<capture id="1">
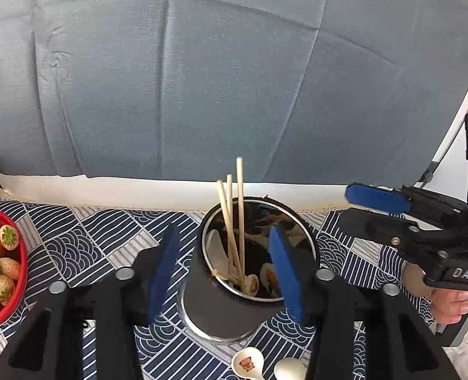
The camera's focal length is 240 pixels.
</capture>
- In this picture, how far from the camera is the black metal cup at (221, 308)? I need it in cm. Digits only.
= 17.4
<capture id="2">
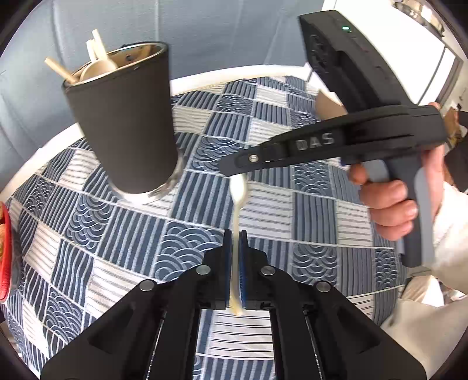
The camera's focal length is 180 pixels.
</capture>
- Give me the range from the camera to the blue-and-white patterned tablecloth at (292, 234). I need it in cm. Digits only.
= 21.3
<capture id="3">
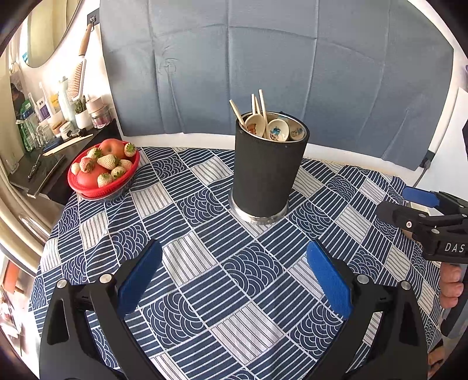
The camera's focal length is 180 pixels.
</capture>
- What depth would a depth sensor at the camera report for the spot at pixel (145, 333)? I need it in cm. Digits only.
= 17.2
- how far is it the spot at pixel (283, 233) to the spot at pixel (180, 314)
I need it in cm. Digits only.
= 21.4
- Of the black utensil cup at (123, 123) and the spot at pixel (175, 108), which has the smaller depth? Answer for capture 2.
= black utensil cup at (123, 123)
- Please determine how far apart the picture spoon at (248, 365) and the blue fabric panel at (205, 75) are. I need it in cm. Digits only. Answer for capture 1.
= 38.4
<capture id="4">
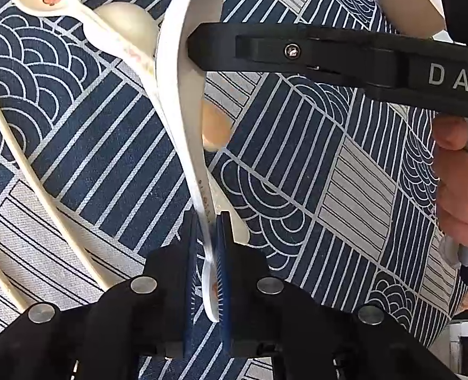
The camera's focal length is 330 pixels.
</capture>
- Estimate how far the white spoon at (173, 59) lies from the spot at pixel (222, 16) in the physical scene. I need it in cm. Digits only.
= 12.2
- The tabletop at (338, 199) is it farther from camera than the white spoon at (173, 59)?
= yep
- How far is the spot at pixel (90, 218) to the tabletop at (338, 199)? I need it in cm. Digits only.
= 15.9
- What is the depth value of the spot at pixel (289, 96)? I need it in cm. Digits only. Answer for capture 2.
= 39.3
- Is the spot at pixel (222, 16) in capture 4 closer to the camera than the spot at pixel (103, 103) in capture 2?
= nope
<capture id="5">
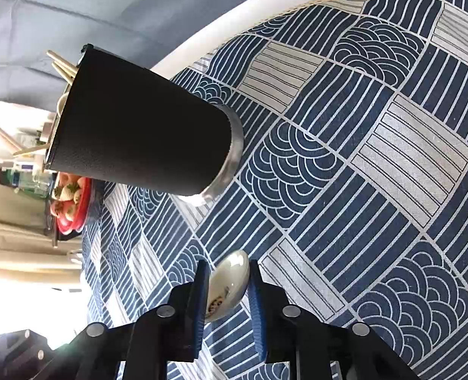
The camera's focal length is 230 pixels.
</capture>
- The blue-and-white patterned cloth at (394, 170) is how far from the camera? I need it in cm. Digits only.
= 13.4
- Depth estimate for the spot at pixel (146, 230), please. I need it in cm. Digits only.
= 30.8
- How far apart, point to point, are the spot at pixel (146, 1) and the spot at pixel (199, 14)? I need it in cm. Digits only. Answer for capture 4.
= 9.1
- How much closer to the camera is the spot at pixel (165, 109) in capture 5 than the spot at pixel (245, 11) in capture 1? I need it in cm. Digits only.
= 6.7
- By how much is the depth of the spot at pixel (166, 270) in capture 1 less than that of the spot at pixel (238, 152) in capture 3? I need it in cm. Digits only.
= 15.2
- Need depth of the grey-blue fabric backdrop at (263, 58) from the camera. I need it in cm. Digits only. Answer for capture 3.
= 33.6
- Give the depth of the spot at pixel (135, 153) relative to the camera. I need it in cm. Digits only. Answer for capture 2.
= 15.1
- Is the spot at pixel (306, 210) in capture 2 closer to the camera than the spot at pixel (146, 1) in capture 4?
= nope
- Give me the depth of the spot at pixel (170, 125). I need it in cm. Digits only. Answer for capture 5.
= 16.9
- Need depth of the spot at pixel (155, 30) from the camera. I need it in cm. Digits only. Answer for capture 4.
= 15.9
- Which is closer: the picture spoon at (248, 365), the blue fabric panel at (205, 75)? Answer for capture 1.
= picture spoon
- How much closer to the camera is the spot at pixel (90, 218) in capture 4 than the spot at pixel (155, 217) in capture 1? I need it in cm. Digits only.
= 22.3
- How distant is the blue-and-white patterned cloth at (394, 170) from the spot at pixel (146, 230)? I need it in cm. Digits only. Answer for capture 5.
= 30.1
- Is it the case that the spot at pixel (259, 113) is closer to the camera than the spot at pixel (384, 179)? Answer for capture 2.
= nope
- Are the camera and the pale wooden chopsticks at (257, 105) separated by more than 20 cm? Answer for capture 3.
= yep
